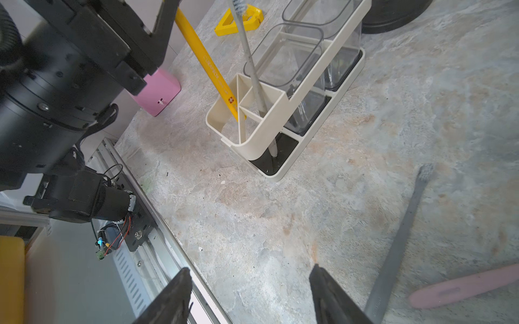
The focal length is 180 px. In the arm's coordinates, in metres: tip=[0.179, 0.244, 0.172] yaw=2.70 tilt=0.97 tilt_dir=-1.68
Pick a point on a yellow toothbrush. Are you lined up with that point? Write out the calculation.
Yellow toothbrush: at (207, 64)
Spot straight below the gripper: (308, 267)
Error right in the picture ≈ -0.055 m
Error up in the picture ≈ 0.184 m
Picture right, in the arm's axes = (cos(yaw), sin(yaw)) = (cos(2.70), sin(2.70)) = (-0.904, 0.427)
Picture up, in the arm's axes = (-sin(yaw), cos(yaw)) = (-0.427, -0.904)
Move = error right × picture right + error up × picture up = -0.055 × (-0.904, 0.427) + 0.184 × (-0.427, -0.904) = (-0.029, -0.190) m
New position = tip + move = (0.179, 0.244) + (-0.029, -0.190) = (0.150, 0.054) m
Length of the move = √((-0.029)² + (-0.190)²) = 0.192 m
Lined up (within 0.02 m)? 0.192 ≥ 0.02, so no
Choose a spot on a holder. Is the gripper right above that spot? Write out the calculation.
Holder: at (280, 120)
Spot straight below the gripper: (308, 267)
Error right in the picture ≈ 0.004 m
Error up in the picture ≈ 0.138 m
Picture right, in the arm's axes = (cos(yaw), sin(yaw)) = (cos(2.70), sin(2.70)) = (-0.904, 0.427)
Picture up, in the arm's axes = (-sin(yaw), cos(yaw)) = (-0.427, -0.904)
Move = error right × picture right + error up × picture up = 0.004 × (-0.904, 0.427) + 0.138 × (-0.427, -0.904) = (-0.063, -0.123) m
New position = tip + move = (0.179, 0.244) + (-0.063, -0.123) = (0.116, 0.121) m
Length of the move = √((-0.063)² + (-0.123)²) = 0.138 m
Lined up (within 0.02 m)? 0.138 ≥ 0.02, so no
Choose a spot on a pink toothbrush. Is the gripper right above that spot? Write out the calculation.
Pink toothbrush: at (463, 286)
Spot straight below the gripper: (308, 267)
Error right in the picture ≈ 0.139 m
Error up in the picture ≈ -0.012 m
Picture right, in the arm's axes = (cos(yaw), sin(yaw)) = (cos(2.70), sin(2.70)) = (-0.904, 0.427)
Picture up, in the arm's axes = (-sin(yaw), cos(yaw)) = (-0.427, -0.904)
Move = error right × picture right + error up × picture up = 0.139 × (-0.904, 0.427) + (-0.012) × (-0.427, -0.904) = (-0.121, 0.070) m
New position = tip + move = (0.179, 0.244) + (-0.121, 0.070) = (0.058, 0.314) m
Length of the move = √((-0.121)² + 0.070²) = 0.140 m
Lined up (within 0.02 m)? 0.140 ≥ 0.02, so no
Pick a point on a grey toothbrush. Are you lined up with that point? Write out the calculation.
Grey toothbrush: at (252, 70)
Spot straight below the gripper: (308, 267)
Error right in the picture ≈ -0.013 m
Error up in the picture ≈ 0.179 m
Picture right, in the arm's axes = (cos(yaw), sin(yaw)) = (cos(2.70), sin(2.70)) = (-0.904, 0.427)
Picture up, in the arm's axes = (-sin(yaw), cos(yaw)) = (-0.427, -0.904)
Move = error right × picture right + error up × picture up = -0.013 × (-0.904, 0.427) + 0.179 × (-0.427, -0.904) = (-0.065, -0.167) m
New position = tip + move = (0.179, 0.244) + (-0.065, -0.167) = (0.114, 0.077) m
Length of the move = √((-0.065)² + (-0.167)²) = 0.179 m
Lined up (within 0.02 m)? 0.179 ≥ 0.02, so no
